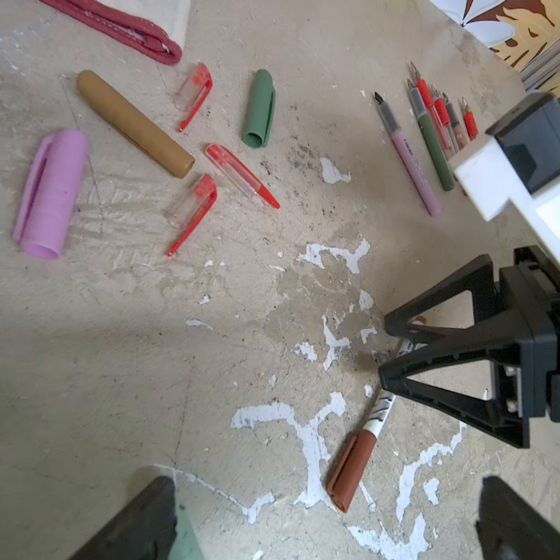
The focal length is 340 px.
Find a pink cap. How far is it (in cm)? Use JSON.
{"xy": [51, 188], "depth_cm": 14.4}
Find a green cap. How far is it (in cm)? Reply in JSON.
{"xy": [263, 92], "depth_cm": 23.2}
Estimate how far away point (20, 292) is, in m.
0.137
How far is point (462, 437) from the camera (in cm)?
26.5
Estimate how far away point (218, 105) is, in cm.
22.0
